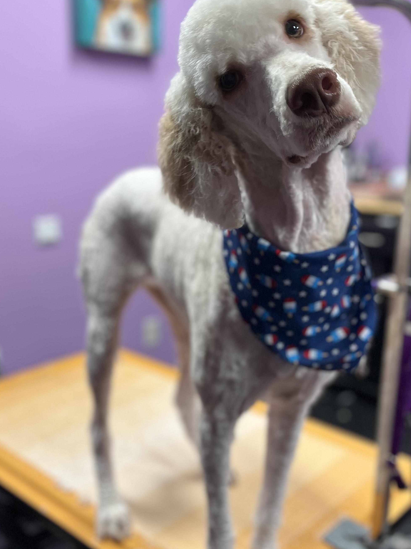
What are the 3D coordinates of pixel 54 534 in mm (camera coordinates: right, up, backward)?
(-336, -579, -1362)

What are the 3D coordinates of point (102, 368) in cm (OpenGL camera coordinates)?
(-22, -20, -129)

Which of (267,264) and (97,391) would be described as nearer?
(267,264)

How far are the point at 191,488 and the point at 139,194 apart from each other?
2.25ft

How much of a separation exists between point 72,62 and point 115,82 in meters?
0.21

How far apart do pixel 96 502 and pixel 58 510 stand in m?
0.08

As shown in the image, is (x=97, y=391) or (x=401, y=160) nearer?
(x=97, y=391)

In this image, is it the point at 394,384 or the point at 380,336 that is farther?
the point at 380,336

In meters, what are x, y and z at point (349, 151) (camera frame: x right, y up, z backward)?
(0.74, 0.63, -3.11)

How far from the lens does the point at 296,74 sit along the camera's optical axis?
23.4 inches

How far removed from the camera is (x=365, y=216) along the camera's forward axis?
2.60 metres

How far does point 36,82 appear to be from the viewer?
2296 mm

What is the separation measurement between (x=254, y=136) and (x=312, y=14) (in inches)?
5.6

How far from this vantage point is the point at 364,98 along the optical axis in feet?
2.36

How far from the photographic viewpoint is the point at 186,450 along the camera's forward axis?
156 cm

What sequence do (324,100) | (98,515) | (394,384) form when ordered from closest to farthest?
(324,100) < (394,384) < (98,515)

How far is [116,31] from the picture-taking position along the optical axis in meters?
2.44

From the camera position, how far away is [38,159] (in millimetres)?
2361

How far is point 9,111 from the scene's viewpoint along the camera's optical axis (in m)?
2.25

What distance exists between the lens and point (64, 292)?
2542 mm

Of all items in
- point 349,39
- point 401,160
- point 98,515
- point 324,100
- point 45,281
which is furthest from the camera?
point 401,160

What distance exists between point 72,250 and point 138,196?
140cm

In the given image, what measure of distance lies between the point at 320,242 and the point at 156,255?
390mm
